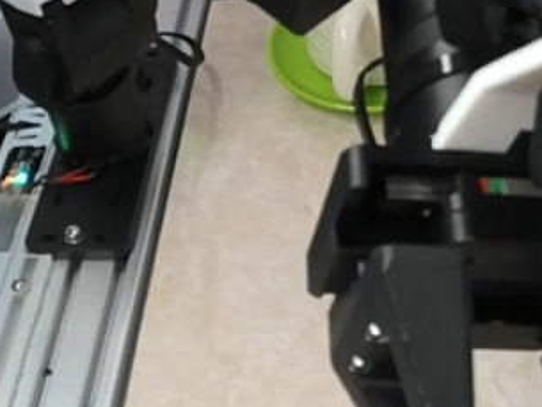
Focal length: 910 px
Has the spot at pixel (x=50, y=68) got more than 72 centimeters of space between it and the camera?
no
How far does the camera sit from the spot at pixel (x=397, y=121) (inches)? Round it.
10 inches
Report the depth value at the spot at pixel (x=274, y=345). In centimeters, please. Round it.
51 centimeters
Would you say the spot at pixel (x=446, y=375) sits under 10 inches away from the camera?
yes
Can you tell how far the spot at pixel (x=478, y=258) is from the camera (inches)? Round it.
9 inches
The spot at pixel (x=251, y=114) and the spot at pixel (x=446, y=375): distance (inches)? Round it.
18 inches
